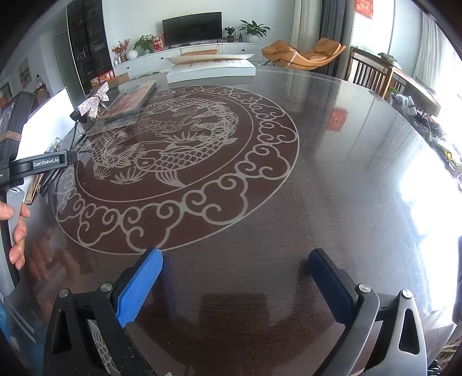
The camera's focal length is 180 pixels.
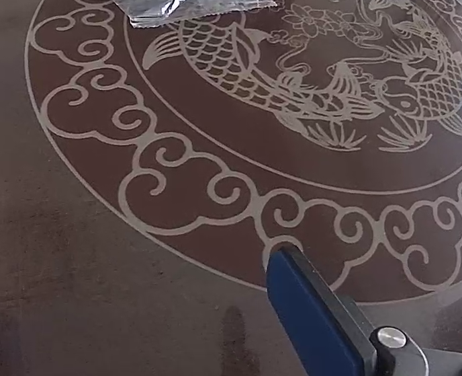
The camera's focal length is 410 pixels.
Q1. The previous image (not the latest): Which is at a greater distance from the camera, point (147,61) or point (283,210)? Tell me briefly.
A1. Point (147,61) sits farther back.

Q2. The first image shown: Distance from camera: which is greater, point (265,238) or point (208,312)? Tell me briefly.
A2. Point (265,238) is the farther one.

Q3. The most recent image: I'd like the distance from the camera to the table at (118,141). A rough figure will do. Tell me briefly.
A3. Looks like 18 cm.

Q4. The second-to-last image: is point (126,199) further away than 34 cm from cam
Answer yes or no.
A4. no

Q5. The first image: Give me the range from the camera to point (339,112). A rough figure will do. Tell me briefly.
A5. Its depth is about 25 cm.

